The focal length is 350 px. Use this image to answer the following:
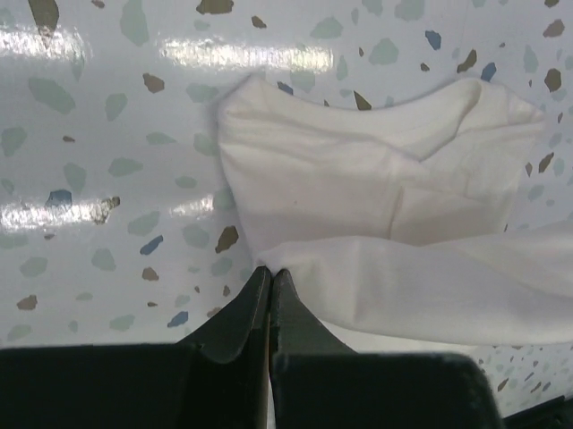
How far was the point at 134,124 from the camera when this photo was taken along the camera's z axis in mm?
185

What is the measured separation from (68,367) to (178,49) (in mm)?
184

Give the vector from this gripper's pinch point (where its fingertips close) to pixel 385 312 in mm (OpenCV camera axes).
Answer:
(52, 20, 15)

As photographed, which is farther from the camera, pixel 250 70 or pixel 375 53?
pixel 375 53

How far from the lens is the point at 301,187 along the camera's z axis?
0.748 ft

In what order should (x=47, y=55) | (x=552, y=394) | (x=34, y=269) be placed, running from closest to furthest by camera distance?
1. (x=47, y=55)
2. (x=34, y=269)
3. (x=552, y=394)

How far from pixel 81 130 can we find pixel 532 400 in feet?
1.93

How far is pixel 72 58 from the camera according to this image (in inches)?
6.55

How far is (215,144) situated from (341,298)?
4.47 inches

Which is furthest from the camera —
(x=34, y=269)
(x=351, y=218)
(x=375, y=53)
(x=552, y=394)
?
(x=552, y=394)

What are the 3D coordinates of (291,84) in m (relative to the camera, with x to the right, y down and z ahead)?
(0.000, -0.079, 0.207)

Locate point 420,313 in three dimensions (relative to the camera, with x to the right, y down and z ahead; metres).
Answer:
(0.060, 0.045, 0.164)

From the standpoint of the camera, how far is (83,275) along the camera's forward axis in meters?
0.20

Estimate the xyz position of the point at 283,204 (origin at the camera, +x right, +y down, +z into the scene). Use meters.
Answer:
(-0.006, -0.009, 0.227)

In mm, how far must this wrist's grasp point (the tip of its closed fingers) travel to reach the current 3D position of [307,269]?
15

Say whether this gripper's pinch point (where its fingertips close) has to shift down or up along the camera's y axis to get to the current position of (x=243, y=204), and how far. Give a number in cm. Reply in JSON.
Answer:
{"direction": "up", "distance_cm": 3.3}

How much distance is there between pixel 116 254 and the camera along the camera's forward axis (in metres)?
0.21

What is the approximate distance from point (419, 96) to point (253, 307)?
8.06 inches

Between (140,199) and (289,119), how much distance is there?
0.10 m

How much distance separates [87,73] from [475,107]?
24.9cm

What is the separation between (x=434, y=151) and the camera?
0.838ft

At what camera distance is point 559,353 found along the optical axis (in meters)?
0.44

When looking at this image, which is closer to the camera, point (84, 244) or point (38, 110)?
point (38, 110)

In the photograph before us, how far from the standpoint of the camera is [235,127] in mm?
199

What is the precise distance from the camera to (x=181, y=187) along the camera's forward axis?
0.20 m

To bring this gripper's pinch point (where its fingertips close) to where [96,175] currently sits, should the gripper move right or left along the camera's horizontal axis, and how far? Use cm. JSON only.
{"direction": "left", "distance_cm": 9.8}

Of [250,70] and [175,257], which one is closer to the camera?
[250,70]
